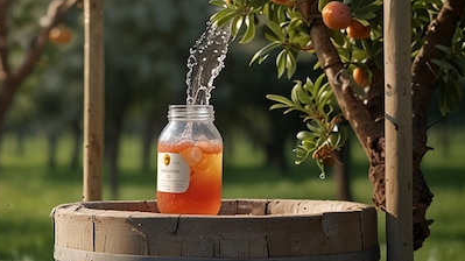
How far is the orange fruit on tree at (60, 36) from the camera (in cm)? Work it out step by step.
Opposite edges: (48, 34), (72, 34)
True size ~ 23.0 cm
Size in the image = 72 - 48 = 24 px
Focal length ~ 970 px
Depth = focal length * true size / size in the image = 970 * 23.0 / 24 = 929.6 cm
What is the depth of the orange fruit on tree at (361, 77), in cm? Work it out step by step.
Opposite edges: (360, 67), (360, 87)
True size ~ 8.5 cm
Size in the image = 87 - 67 = 20 px
Depth = focal length * true size / size in the image = 970 * 8.5 / 20 = 412.2 cm
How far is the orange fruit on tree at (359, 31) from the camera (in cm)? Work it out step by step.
Opposite edges: (346, 29), (370, 29)
True size ~ 9.7 cm
Size in the image = 370 - 346 = 24 px
Depth = focal length * true size / size in the image = 970 * 9.7 / 24 = 392.0 cm
